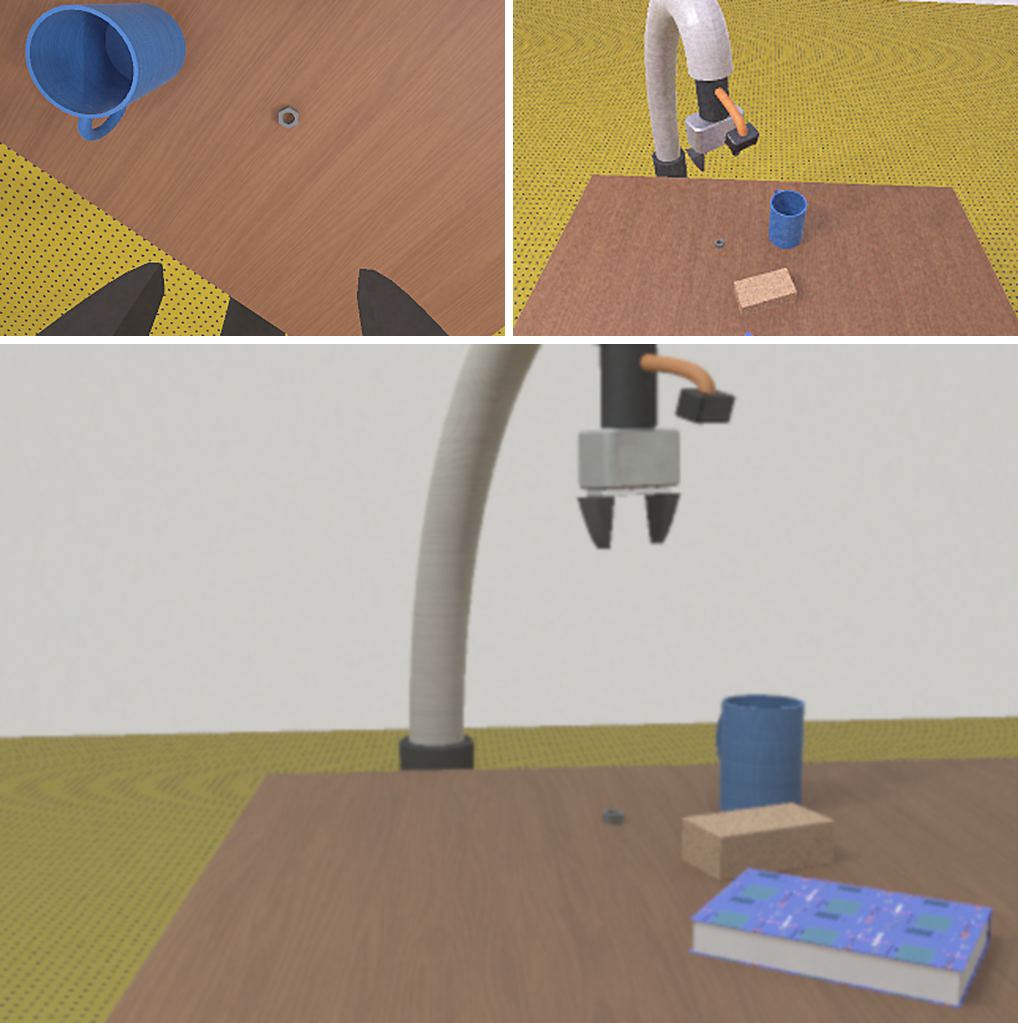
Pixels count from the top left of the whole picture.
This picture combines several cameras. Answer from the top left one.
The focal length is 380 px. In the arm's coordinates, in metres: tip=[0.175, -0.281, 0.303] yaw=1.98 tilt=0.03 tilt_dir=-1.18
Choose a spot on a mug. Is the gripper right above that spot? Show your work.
Mug: pixel (101, 59)
Where the gripper would land: (292, 93)
Offset right in the image ≈ -0.179 m
Offset up in the image ≈ 0.031 m
Image right, in the arm's axes = (cos(yaw), sin(yaw)) = (cos(1.98), sin(1.98)) = (-0.398, 0.917)
Image up, in the arm's axes = (-sin(yaw), cos(yaw)) = (-0.917, -0.398)
Move = offset right * image right + offset up * image up = -0.179 * (-0.398, 0.917) + 0.031 * (-0.917, -0.398) = (0.043, -0.176) m
New position = tip + move = (0.175, -0.281) + (0.043, -0.176) = (0.218, -0.457) m
Distance to move = sqrt(0.043^2 + (-0.176)^2) = 0.181 m
Lined up (within 0.02 m)? 0.181 >= 0.02, so no
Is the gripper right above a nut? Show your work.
Nut: pixel (289, 122)
Where the gripper would land: (292, 93)
Offset right in the image ≈ -0.003 m
Offset up in the image ≈ -0.029 m
Image right, in the arm's axes = (cos(yaw), sin(yaw)) = (cos(1.98), sin(1.98)) = (-0.398, 0.917)
Image up, in the arm's axes = (-sin(yaw), cos(yaw)) = (-0.917, -0.398)
Move = offset right * image right + offset up * image up = -0.003 * (-0.398, 0.917) + (-0.029) * (-0.917, -0.398) = (0.028, 0.009) m
New position = tip + move = (0.175, -0.281) + (0.028, 0.009) = (0.203, -0.272) m
Distance to move = sqrt(0.028^2 + 0.009^2) = 0.029 m
Lined up (within 0.02 m)? 0.029 >= 0.02, so no
